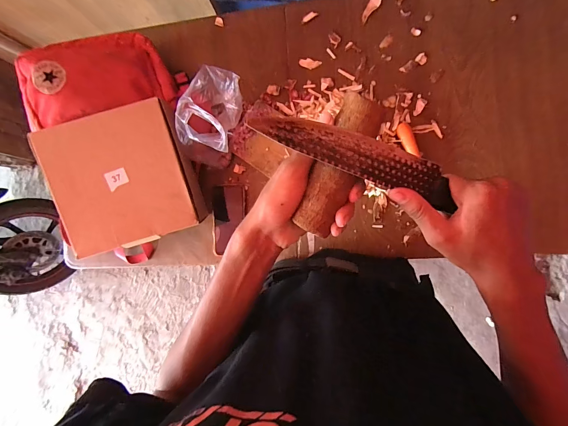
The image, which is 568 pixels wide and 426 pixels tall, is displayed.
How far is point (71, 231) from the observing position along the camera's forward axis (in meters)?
0.593

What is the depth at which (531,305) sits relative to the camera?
0.265 meters

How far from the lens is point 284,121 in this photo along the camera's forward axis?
237mm

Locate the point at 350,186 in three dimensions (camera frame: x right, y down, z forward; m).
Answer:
(0.061, -0.024, 0.275)

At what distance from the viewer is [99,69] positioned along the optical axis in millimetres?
635

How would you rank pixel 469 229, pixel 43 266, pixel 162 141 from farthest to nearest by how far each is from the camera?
pixel 43 266 > pixel 162 141 > pixel 469 229

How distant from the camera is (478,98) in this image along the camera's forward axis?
0.629 meters

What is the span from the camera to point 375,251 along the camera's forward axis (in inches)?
25.95

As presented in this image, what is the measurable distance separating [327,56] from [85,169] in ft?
1.863

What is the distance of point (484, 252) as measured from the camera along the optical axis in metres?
0.260

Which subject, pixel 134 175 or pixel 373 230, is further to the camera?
pixel 373 230

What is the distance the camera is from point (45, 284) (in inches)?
61.77

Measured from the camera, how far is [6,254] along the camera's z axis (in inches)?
50.70

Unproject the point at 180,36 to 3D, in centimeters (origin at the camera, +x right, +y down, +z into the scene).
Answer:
(-24.9, -42.5, 72.1)

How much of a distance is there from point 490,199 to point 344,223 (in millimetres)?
122

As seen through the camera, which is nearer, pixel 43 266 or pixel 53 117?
pixel 53 117

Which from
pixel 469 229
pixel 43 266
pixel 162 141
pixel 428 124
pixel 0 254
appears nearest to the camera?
pixel 469 229

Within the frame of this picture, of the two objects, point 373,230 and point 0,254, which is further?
point 0,254

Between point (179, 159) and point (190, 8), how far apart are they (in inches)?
29.00

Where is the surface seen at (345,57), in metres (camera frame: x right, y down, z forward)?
(0.140, -0.351, 0.675)

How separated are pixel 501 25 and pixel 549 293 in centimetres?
122.4

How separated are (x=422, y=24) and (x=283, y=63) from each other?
31.0 cm

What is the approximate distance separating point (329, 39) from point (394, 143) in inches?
11.16
